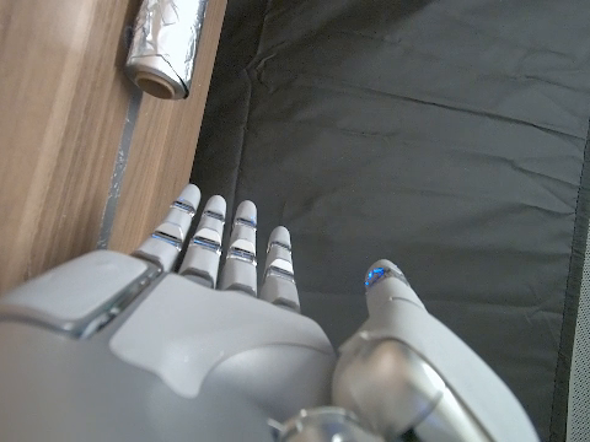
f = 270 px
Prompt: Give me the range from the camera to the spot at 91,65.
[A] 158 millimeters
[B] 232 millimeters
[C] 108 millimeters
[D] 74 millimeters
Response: A

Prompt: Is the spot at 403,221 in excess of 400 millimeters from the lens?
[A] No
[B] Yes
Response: B

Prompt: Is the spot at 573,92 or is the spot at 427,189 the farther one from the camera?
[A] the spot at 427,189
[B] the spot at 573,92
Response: B

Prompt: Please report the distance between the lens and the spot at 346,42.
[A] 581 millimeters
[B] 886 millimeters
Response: A

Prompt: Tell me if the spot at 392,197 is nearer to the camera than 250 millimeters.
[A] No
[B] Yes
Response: A

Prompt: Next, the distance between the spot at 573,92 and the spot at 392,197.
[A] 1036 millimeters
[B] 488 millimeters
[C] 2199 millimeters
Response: B

